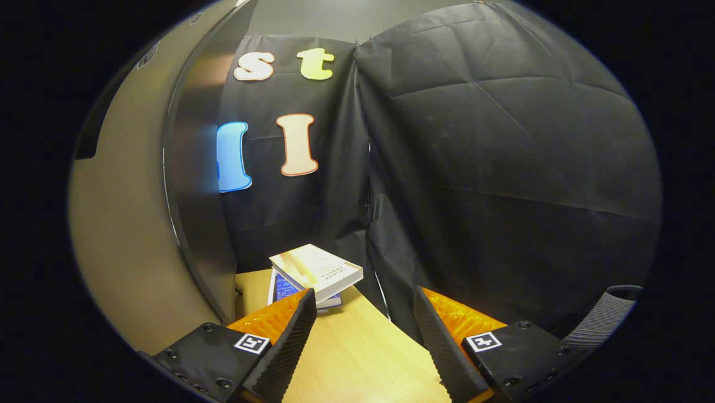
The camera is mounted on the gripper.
I want to know how far the black cloth wall at <494, 168> is from the camera. Reply in plain English.

The range from the camera to the black cloth wall at <494, 168> is 419 millimeters.

Between the black cloth wall at <494, 168> and the point at <311, 193>, how far is it? Reply in plain English.

Going straight from the point at <311, 193> to the black cloth wall at <494, 168> covers 677 millimeters.

need distance the point at <349, 101> to the point at <314, 135>
Reply in plain English.

distance from the point at <349, 101> to the point at <314, 135> is roughly 280 millimeters

the depth at the point at <293, 211>? Reply in plain English.

The point at <293, 211> lies at roughly 771 millimeters from the camera.

Is the distance from the camera to the point at <311, 193> smaller than the distance from the camera to the point at <510, 110>? Return a boolean.

False

Let me know the depth of the point at <349, 101>. Reply in plain English.

From the lens, the point at <349, 101> is about 855 millimeters away.

Report the depth value at the point at <375, 199>. Reply in plain English.

The camera depth at the point at <375, 199> is 874 millimeters.

the point at <246, 231> further from lens than the point at <314, 135>
Return a boolean.

False

